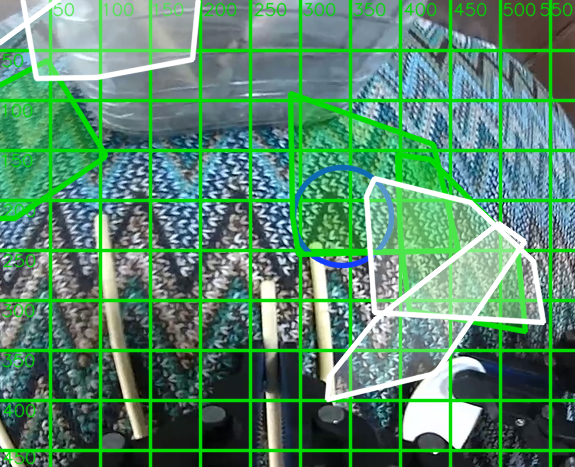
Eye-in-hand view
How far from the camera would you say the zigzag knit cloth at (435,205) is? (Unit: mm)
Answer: About 165 mm.
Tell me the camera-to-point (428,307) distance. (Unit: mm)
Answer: That's 147 mm.
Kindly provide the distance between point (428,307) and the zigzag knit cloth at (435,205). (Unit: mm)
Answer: Straight line: 56 mm.
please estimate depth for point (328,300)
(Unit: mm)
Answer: The camera is 135 mm from point (328,300).
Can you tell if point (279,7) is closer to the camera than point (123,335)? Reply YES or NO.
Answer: YES
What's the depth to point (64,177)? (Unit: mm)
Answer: Close to 121 mm.
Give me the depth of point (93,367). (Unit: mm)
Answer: The depth is 104 mm.
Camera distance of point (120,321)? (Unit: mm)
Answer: It's about 110 mm away.
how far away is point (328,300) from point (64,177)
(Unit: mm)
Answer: Roughly 131 mm.
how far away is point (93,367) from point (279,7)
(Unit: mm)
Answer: Straight line: 144 mm.
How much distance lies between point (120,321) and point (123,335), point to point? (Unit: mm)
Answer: Estimated: 5 mm.
